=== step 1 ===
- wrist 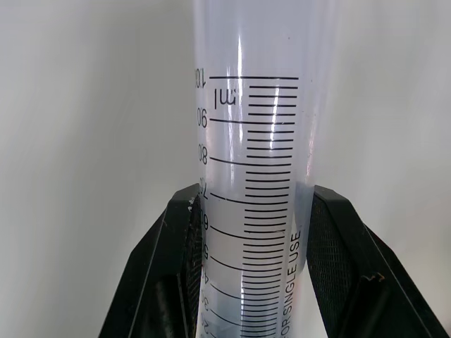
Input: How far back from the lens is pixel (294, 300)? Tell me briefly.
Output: Roughly 9.4 cm.
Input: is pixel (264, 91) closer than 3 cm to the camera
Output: No
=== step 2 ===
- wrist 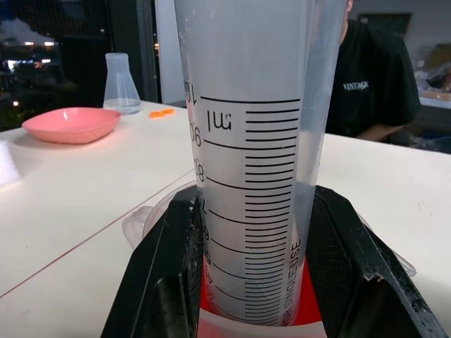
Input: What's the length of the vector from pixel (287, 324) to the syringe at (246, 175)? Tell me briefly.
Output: Just about 6.5 cm.
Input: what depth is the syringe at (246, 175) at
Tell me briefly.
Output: 6.7 cm.
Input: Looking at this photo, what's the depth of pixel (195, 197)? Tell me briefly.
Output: 8.4 cm from the camera.
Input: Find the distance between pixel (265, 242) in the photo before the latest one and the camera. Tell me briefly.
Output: 8.0 cm from the camera.
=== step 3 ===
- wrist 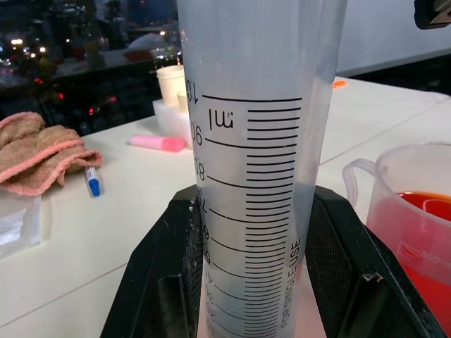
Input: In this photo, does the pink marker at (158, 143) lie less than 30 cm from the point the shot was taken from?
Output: No
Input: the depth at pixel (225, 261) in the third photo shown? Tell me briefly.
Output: Around 8.1 cm.
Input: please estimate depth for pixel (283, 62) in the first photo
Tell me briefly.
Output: Estimated at 7.0 cm.
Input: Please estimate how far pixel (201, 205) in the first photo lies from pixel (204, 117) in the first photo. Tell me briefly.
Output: Around 2.7 cm, point to point.
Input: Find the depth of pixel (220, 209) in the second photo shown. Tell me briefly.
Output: Depth: 7.6 cm.
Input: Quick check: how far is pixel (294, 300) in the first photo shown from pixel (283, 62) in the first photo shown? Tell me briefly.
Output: Just about 7.6 cm.
